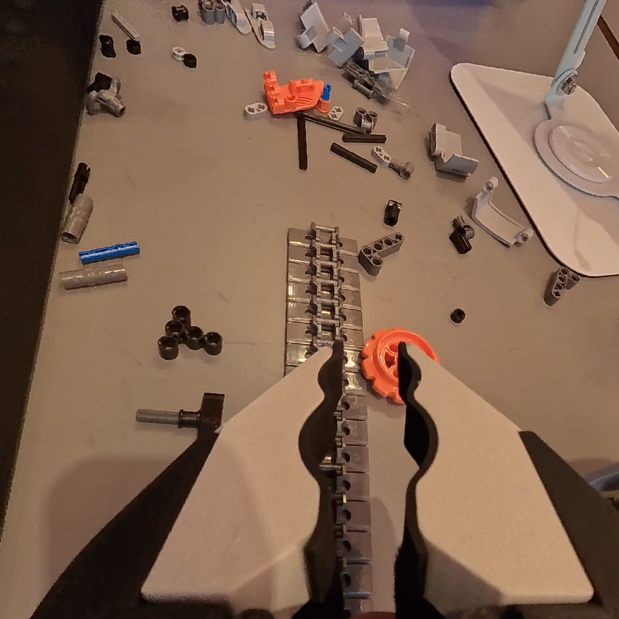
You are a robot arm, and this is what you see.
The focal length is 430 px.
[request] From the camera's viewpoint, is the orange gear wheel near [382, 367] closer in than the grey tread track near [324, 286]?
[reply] yes
